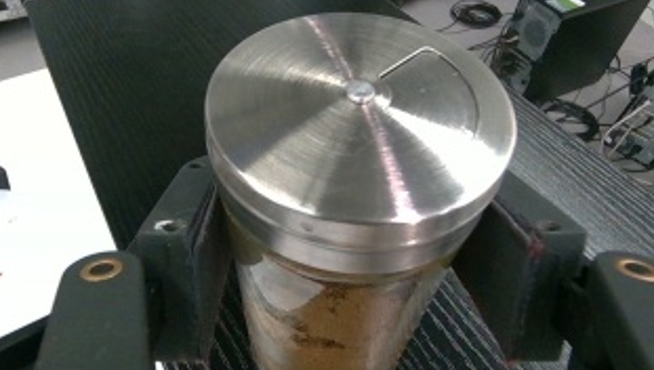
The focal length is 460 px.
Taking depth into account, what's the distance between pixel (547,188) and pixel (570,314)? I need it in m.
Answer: 0.139 m.
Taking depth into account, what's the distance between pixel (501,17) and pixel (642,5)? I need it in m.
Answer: 0.563 m.
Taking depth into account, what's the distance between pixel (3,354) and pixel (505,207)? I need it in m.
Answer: 0.079 m.
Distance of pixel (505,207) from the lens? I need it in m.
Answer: 0.080 m.
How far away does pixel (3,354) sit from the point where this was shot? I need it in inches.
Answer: 2.3 in.
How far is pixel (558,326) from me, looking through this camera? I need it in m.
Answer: 0.075 m.
